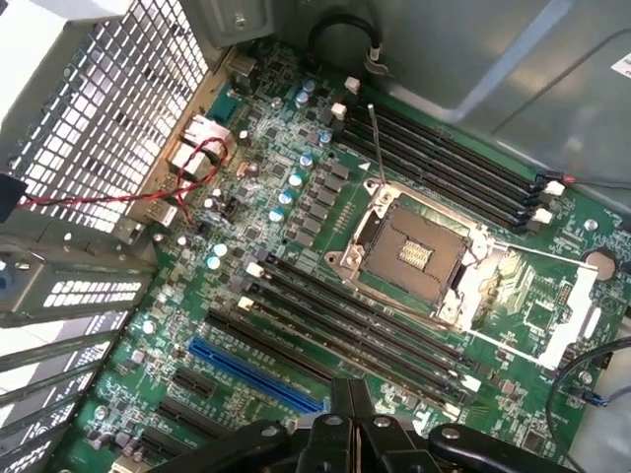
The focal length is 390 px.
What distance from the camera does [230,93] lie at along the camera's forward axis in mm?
261

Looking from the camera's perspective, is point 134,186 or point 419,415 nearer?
point 134,186

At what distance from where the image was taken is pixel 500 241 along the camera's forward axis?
0.258 meters

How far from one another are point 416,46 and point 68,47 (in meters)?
0.176

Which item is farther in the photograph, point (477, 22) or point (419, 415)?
point (419, 415)

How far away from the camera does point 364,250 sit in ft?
0.832

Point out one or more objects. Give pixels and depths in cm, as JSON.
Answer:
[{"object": "silver metal processor socket", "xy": [414, 251], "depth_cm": 25.6}, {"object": "perforated grey steel case wall", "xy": [109, 89], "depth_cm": 15.9}, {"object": "flat green printed motherboard", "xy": [297, 286], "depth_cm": 24.7}]

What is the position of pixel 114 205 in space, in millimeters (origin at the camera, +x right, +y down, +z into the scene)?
(-107, -19, 206)

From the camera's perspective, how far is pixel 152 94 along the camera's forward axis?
188mm

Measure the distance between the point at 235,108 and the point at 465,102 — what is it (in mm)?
150

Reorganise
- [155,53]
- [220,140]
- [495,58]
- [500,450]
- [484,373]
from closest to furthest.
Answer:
[500,450]
[155,53]
[495,58]
[220,140]
[484,373]

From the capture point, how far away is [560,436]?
0.805ft

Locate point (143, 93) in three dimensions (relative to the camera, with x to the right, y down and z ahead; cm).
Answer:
(-8.1, -7.0, 18.1)

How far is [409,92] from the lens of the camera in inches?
10.33

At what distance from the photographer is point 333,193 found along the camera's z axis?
0.258 m

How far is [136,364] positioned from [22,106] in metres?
0.180

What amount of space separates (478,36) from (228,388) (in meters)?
0.242

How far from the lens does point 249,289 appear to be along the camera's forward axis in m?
0.234
